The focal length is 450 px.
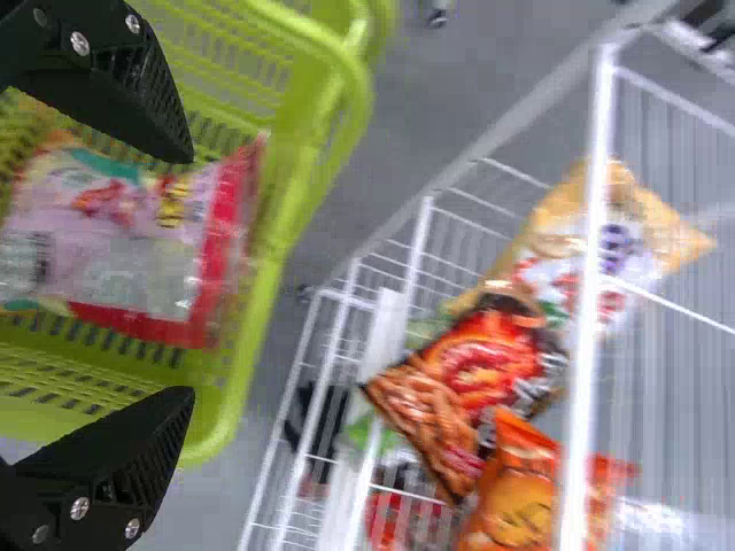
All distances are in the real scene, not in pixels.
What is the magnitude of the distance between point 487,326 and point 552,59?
170.2cm

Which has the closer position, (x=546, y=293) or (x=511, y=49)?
(x=546, y=293)

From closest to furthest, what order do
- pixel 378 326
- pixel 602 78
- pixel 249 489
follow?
pixel 602 78, pixel 378 326, pixel 249 489

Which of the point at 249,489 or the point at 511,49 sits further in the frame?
the point at 511,49

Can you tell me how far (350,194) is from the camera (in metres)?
1.317

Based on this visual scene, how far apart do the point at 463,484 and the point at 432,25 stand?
1.562 m

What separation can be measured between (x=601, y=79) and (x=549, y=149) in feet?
4.974

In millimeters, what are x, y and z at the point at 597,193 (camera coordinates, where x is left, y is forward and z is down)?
(-137, 274, -49)

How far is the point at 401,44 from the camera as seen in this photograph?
150.2 cm

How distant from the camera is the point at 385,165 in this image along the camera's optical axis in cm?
137.8

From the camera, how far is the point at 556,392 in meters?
0.471

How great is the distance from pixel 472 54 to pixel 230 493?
5.149ft

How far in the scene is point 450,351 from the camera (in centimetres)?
45.7

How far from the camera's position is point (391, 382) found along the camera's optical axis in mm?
453

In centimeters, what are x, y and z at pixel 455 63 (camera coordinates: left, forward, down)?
(-28.8, 157.0, -73.1)

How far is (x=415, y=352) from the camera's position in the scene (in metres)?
0.465

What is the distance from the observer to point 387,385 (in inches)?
17.84
